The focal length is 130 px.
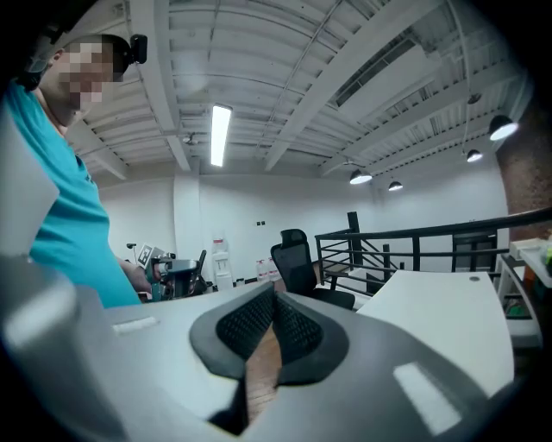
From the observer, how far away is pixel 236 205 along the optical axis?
307.4 cm

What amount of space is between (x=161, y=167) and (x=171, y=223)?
1.54 m

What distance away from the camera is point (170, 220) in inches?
102.43

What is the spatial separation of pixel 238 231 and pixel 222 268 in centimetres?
89.6

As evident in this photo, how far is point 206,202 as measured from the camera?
9.456 feet

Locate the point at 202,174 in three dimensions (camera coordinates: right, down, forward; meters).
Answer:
(-1.850, -1.065, 2.917)

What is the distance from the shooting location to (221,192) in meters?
3.01

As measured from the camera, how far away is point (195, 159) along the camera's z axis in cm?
288.1

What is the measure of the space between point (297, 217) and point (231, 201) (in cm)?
172.2

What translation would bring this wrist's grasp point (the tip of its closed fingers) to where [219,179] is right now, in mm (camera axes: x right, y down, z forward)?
(-1407, -985, 2919)

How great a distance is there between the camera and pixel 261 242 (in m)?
3.12

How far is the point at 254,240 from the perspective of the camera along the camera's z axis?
3085 millimetres

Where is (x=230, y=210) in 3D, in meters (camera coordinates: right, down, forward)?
(-1.094, -0.174, 3.020)

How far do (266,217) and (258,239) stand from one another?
592 millimetres

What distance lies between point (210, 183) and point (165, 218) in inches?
55.16

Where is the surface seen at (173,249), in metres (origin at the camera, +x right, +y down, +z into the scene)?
(-2.404, 0.740, 2.553)

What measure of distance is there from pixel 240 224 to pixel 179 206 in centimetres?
152.4

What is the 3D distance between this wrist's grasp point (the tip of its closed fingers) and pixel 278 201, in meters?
3.28

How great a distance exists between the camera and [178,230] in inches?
102.05

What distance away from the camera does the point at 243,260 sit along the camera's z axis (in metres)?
2.97
